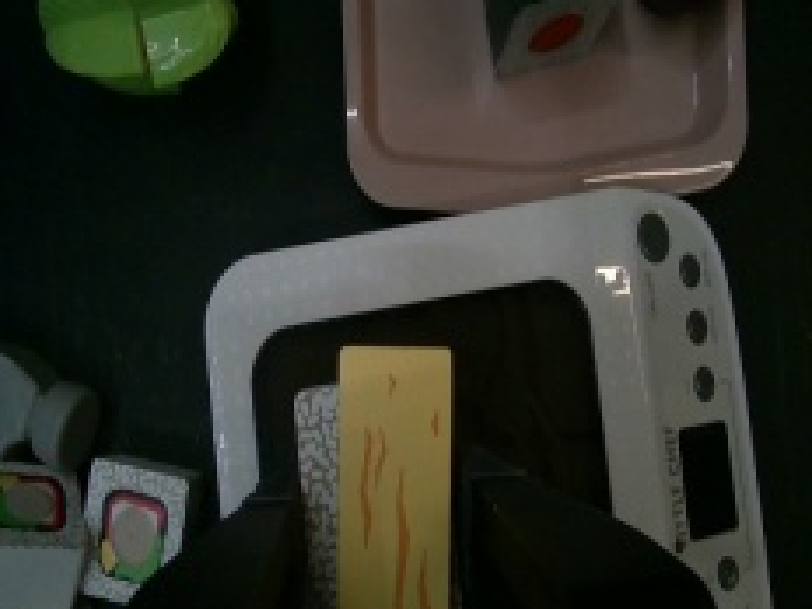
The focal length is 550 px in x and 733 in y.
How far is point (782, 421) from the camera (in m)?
0.20
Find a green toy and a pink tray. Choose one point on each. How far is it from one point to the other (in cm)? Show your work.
Green toy: pixel (127, 12), depth ≈ 18.6 cm
Pink tray: pixel (659, 103), depth ≈ 20.5 cm
Offset across the image ≈ 19.3 cm
Depth offset = 20.5 − 18.6 = 1.9 cm
Straight-line distance = √(offset across the image² + depth offset²) = √(19.3² + 1.9²) = 19.4 cm
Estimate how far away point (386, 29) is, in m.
0.21
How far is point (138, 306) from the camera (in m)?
0.21
